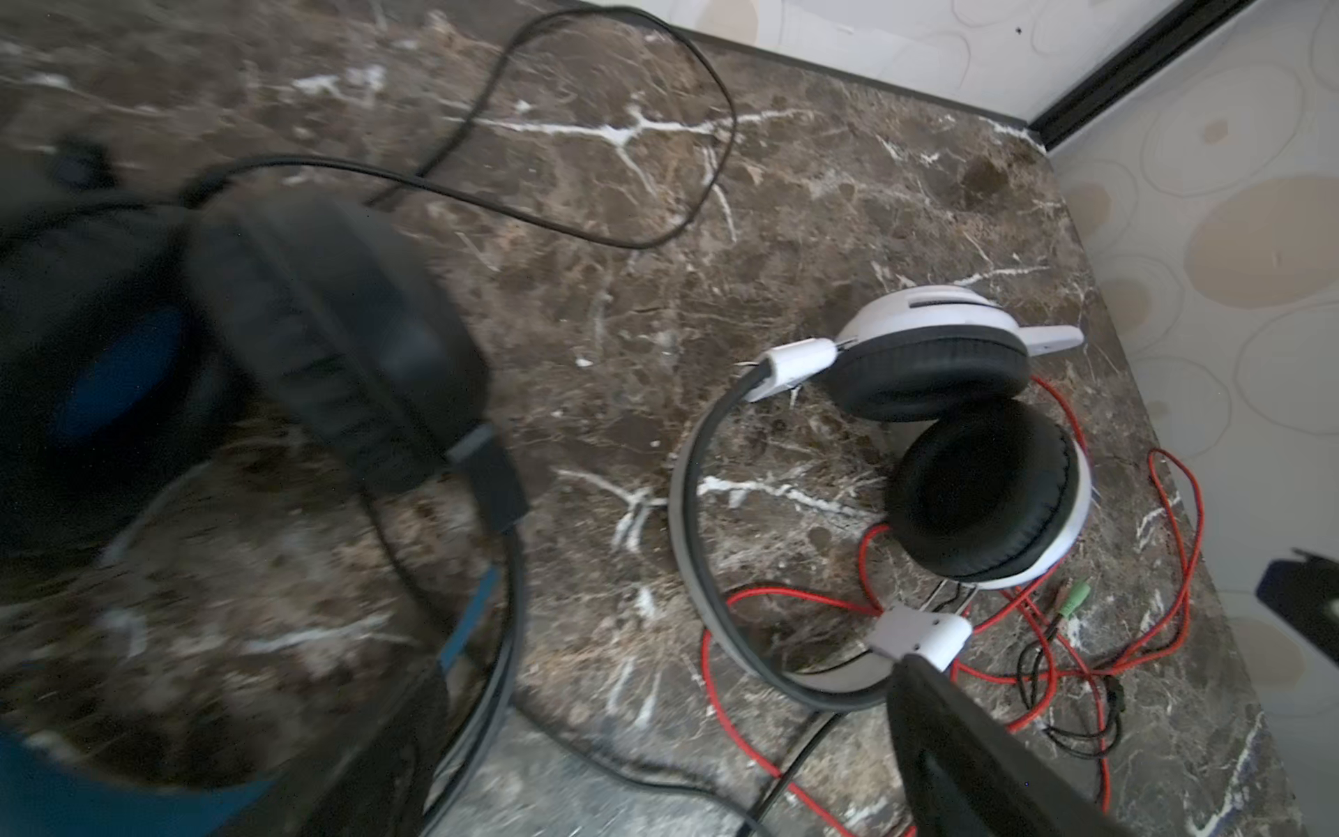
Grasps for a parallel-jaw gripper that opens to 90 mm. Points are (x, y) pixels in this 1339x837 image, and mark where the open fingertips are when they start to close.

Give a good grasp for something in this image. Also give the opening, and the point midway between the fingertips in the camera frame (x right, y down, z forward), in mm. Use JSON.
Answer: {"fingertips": [[1090, 649], [1101, 740]], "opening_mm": 53, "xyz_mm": [295, 175, 319]}

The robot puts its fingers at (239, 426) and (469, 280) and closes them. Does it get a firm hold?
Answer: Yes

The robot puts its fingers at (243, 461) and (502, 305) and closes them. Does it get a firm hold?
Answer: Yes

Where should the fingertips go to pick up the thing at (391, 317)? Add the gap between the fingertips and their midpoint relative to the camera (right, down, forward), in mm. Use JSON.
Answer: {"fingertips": [[285, 475], [501, 322]], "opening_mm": 80, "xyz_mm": [-87, -9, 157]}

